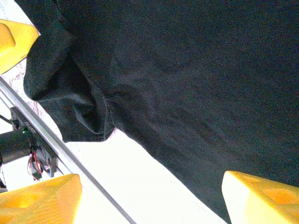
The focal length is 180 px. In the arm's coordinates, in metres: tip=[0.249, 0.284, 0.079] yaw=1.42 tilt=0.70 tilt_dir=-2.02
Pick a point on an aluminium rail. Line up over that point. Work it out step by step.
Aluminium rail: pixel (56, 144)
Spot straight below the gripper: (203, 141)
Error right in the picture ~ -0.277 m
Error up in the picture ~ -0.081 m
Picture right, in the arm's axes = (cos(yaw), sin(yaw)) = (cos(1.42), sin(1.42)) = (0.150, 0.989)
Picture up, in the arm's axes = (-sin(yaw), cos(yaw)) = (-0.989, 0.150)
Move = error right * picture right + error up * picture up = -0.277 * (0.150, 0.989) + (-0.081) * (-0.989, 0.150) = (0.039, -0.286) m
New position = tip + move = (0.249, 0.284) + (0.039, -0.286) = (0.288, -0.002) m
Distance to move = sqrt(0.039**2 + (-0.286)**2) = 0.289 m
Already lined up (within 0.02 m)? 0.289 >= 0.02, so no
